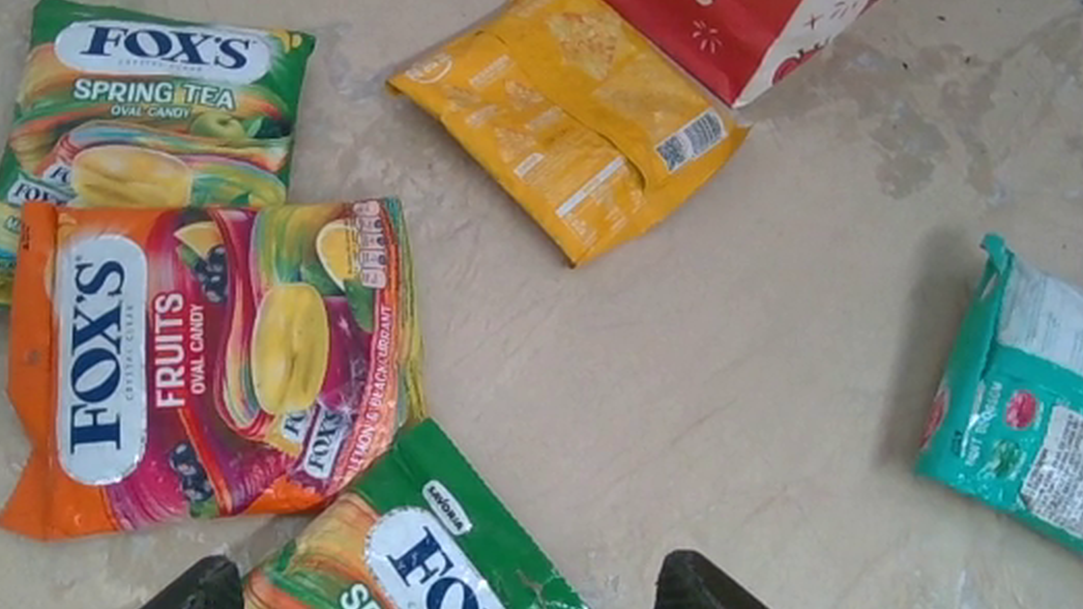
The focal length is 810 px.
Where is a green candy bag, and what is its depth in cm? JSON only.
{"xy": [141, 110], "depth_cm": 36.3}
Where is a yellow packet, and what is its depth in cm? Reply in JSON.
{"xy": [597, 133], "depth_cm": 39.5}
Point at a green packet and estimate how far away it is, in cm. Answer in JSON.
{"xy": [1019, 413], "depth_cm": 34.4}
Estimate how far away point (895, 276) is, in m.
0.402
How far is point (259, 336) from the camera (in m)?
0.320
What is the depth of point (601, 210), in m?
0.380
